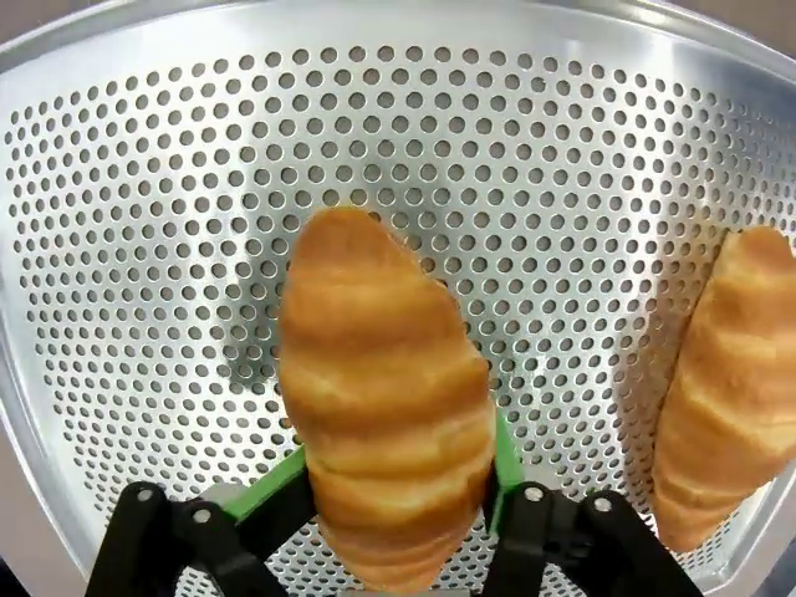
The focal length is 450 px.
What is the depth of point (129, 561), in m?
0.069
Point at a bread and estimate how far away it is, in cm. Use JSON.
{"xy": [382, 373], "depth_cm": 9.9}
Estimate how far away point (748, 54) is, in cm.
10.9
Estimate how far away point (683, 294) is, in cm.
14.3
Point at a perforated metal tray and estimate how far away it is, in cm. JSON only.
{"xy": [565, 154], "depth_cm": 12.6}
